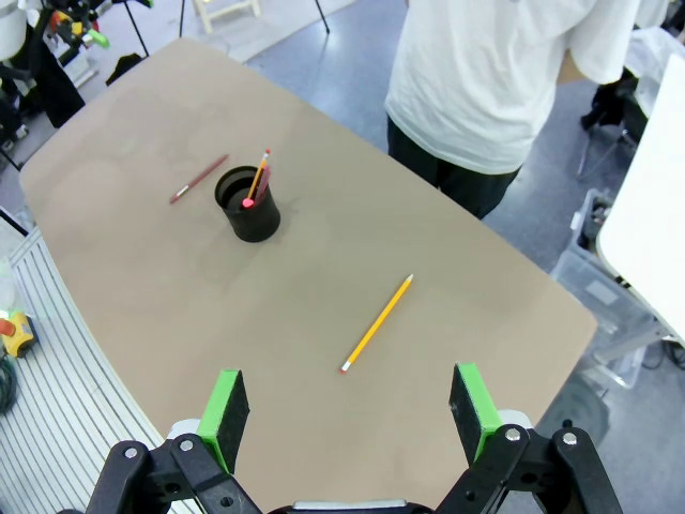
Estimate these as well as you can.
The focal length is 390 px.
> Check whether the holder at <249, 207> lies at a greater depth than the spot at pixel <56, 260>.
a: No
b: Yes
a
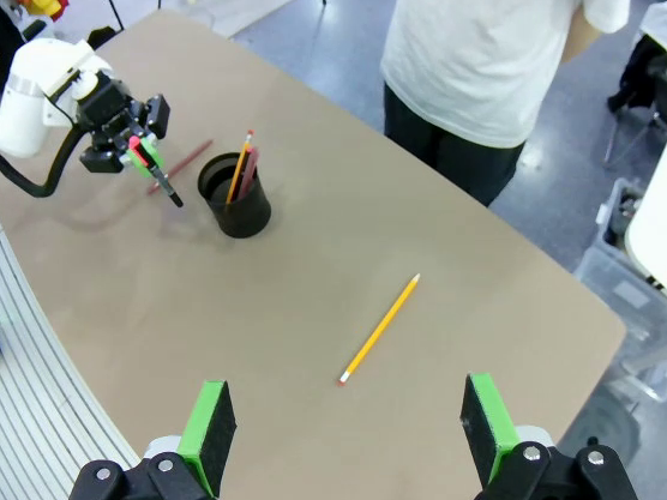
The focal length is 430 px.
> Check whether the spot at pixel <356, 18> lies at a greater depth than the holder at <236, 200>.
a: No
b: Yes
b
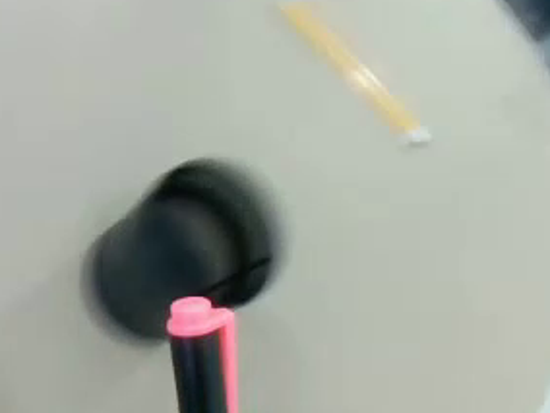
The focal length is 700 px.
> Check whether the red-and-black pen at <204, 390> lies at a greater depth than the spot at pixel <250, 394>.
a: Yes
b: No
b
